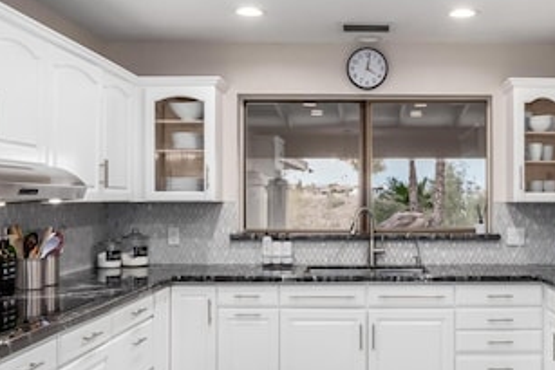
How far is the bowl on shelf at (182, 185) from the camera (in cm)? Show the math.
Endpoints: (165, 184), (204, 184)
Actual size ≈ 25.5 cm
Size in pixels = 204 − 165 = 39 px
Focal length ≈ 670 px
Depth = focal length × actual size / size in pixels = 670 × 25.5 / 39 = 438.1 cm
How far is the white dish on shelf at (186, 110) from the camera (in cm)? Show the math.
Endpoints: (169, 107), (202, 107)
Actual size ≈ 21.9 cm
Size in pixels = 202 − 169 = 33 px
Depth = focal length × actual size / size in pixels = 670 × 21.9 / 33 = 444.6 cm
